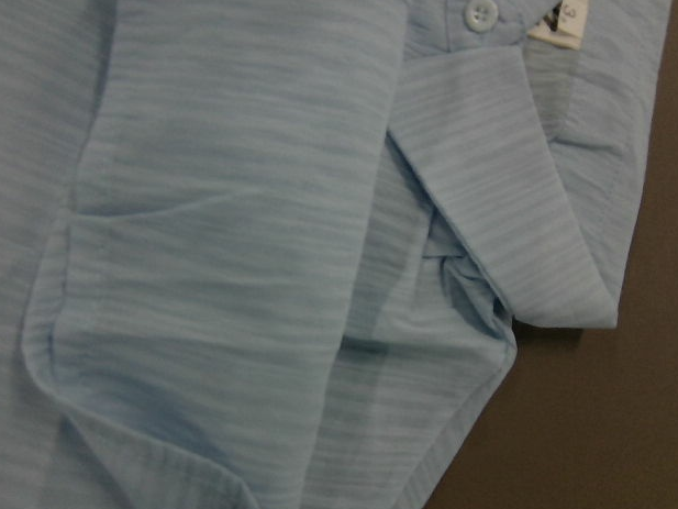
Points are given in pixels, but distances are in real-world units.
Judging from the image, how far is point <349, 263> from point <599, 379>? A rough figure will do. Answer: 11 centimetres.
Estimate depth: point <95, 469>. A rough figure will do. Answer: 13 centimetres.
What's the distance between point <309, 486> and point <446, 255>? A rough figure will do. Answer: 8 centimetres.
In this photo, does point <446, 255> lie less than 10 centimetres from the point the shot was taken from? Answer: No.
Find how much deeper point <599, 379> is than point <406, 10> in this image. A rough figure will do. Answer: 4 centimetres.
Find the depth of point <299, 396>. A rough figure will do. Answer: 14 centimetres.
